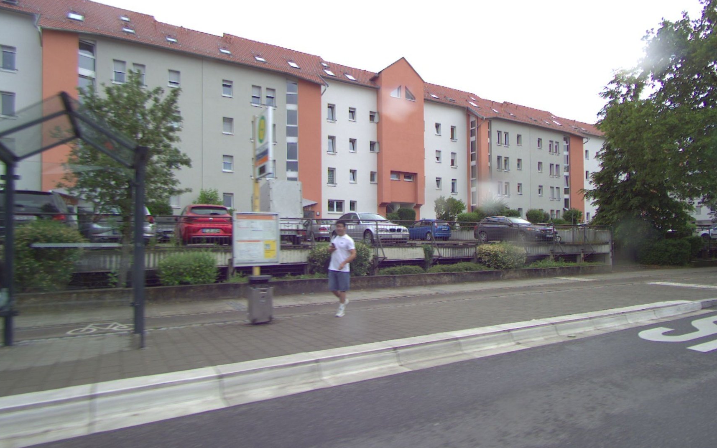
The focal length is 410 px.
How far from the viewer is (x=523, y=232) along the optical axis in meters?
20.9

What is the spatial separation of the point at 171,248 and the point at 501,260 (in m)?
11.9

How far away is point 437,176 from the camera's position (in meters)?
42.1

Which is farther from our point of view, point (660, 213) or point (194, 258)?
point (660, 213)

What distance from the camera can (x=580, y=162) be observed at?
51.3m

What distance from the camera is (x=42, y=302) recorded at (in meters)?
8.59

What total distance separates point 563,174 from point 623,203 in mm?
27495

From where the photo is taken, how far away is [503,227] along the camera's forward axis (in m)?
18.2

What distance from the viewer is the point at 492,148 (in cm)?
4457

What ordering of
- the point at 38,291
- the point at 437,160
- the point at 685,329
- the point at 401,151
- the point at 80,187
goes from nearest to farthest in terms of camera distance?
the point at 685,329, the point at 38,291, the point at 80,187, the point at 401,151, the point at 437,160

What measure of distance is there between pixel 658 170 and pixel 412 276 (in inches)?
667

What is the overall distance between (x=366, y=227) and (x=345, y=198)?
2098 cm

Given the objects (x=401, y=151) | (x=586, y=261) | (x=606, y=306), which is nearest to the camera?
(x=606, y=306)

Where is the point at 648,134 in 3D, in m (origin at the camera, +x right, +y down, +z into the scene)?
(12.54, -3.73, 17.88)

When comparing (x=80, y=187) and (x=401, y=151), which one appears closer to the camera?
(x=80, y=187)

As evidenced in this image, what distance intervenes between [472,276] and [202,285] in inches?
368

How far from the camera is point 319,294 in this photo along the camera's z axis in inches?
426

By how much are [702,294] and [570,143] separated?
4677cm

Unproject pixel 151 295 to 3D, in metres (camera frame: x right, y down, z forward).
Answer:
(-4.87, 1.61, 9.69)

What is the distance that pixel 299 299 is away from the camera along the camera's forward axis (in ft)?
33.0

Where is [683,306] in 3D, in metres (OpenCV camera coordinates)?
(6.77, 1.65, 8.55)

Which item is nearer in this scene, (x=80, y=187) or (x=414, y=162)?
(x=80, y=187)

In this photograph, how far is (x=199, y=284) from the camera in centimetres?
1023
